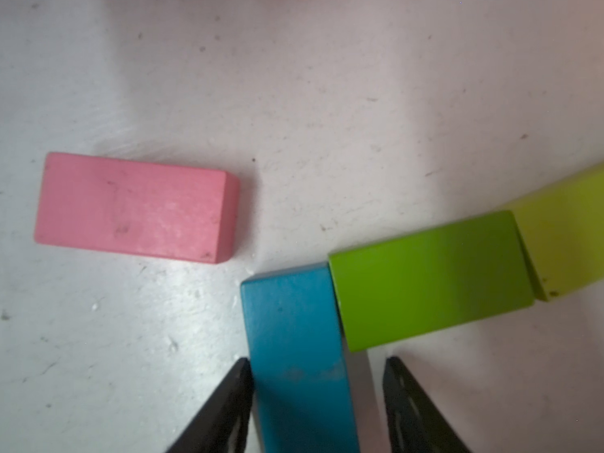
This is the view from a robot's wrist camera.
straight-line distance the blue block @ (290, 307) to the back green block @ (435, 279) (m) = 0.046
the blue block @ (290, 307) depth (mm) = 84
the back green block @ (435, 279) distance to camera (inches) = 3.3
